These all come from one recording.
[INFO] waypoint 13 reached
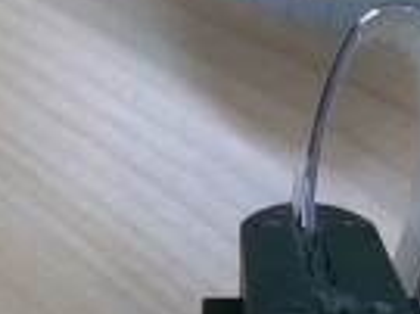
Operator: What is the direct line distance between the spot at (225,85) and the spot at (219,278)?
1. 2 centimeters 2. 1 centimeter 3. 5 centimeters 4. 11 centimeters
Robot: 3
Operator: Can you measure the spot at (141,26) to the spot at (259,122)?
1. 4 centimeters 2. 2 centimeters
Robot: 1
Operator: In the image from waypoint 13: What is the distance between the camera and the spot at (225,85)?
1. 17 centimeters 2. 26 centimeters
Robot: 1
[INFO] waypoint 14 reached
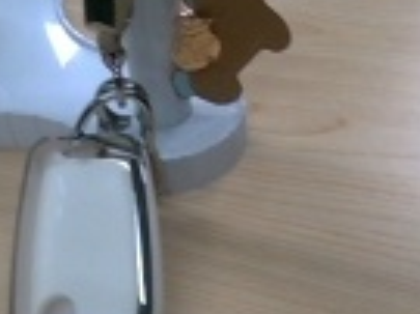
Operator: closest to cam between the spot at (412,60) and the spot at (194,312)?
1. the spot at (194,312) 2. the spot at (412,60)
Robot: 1
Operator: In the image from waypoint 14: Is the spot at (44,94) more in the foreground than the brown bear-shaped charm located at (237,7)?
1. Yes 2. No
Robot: 2
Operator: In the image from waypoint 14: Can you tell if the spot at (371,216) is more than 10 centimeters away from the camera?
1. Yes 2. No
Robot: 1
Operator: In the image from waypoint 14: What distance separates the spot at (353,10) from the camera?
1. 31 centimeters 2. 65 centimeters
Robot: 1
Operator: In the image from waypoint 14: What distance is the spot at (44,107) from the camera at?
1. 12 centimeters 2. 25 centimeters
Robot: 2
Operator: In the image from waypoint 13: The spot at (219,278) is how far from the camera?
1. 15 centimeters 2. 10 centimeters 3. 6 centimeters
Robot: 1
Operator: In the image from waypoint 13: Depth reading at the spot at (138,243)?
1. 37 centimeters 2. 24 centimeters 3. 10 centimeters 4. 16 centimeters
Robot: 4
